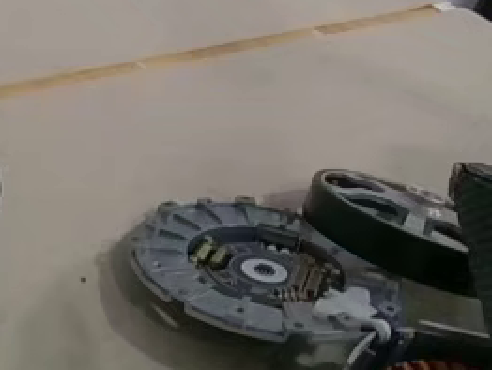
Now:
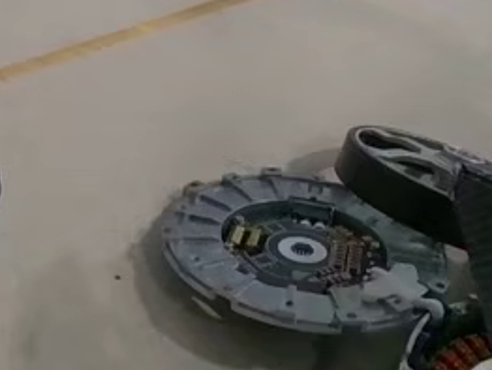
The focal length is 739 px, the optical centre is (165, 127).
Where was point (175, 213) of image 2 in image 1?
[146, 227]
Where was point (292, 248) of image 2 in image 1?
[254, 268]
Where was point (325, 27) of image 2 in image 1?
[319, 80]
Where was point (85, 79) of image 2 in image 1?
[78, 104]
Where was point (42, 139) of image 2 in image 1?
[29, 152]
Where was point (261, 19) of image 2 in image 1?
[257, 68]
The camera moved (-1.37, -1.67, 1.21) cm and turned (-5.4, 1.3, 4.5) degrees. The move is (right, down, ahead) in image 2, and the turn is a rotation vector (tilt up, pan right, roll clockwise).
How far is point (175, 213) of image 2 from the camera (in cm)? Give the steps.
In image 1: (146, 227)
Lens distortion: small
With the camera's turn undone = (146, 227) rotated by (5.4, -1.3, -4.5) degrees = (135, 159)
Parallax in y = 159 - 213 = -54 px
Pixels from centre = 159 - 127 = 32 px
Depth = (focal length · move down - pixels from centre · move ahead) / parallax = (739 · (-1.67) - 32 · 1.21) / (-54) = (-1234.13 - 38.72) / (-54) = -1272.85 / (-54) = 23.6 cm
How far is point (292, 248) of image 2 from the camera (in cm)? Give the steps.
In image 1: (254, 268)
Lens distortion: small
With the camera's turn undone = (254, 268) rotated by (5.4, -1.3, -4.5) degrees = (244, 190)
Parallax in y = 190 - 248 = -58 px
Pixels from centre = 190 - 127 = 63 px
Depth = (focal length · move down - pixels from centre · move ahead) / parallax = (739 · (-1.67) - 63 · 1.21) / (-58) = (-1234.13 - 76.23) / (-58) = -1310.36 / (-58) = 22.6 cm
